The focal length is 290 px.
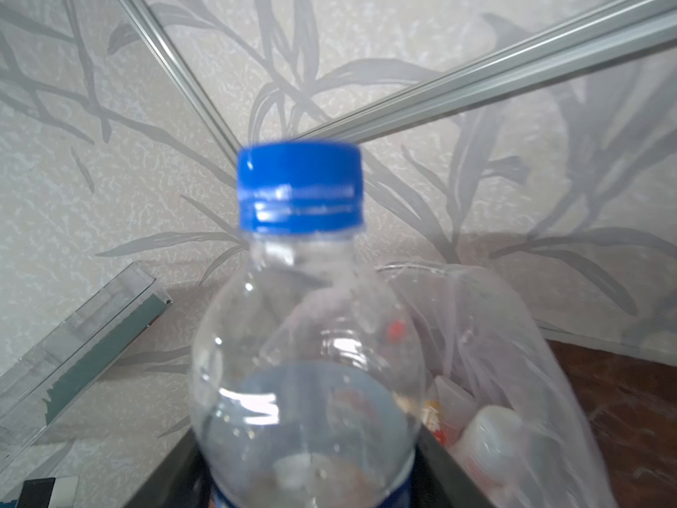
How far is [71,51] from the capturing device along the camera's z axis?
45.3 cm

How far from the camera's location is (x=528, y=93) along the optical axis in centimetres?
32.0

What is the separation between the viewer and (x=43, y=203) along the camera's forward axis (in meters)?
0.435

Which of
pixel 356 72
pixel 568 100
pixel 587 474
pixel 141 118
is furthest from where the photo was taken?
pixel 141 118

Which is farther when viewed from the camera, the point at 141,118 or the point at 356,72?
the point at 141,118

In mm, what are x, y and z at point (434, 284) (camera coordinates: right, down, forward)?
(92, 29, 308)

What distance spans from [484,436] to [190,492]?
288 millimetres

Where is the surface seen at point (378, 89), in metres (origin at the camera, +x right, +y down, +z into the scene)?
(0.048, -0.198, 0.393)

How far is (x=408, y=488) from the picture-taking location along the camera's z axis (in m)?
0.075

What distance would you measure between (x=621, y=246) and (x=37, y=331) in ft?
2.737

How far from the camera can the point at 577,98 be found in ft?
0.995

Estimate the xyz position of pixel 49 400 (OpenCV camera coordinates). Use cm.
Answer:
(-45.8, 21.7, 41.0)

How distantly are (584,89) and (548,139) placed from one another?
0.049m

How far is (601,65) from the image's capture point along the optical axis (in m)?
0.281

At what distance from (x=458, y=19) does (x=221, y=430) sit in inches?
14.71

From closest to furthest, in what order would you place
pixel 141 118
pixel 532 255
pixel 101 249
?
pixel 532 255
pixel 101 249
pixel 141 118

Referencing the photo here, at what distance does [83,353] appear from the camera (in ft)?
1.491

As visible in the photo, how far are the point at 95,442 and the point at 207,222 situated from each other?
17.73 inches

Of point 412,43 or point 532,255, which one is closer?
point 412,43

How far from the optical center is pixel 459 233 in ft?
1.602

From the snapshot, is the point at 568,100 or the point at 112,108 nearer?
the point at 568,100

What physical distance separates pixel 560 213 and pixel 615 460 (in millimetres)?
264

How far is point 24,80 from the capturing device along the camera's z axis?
0.414 m
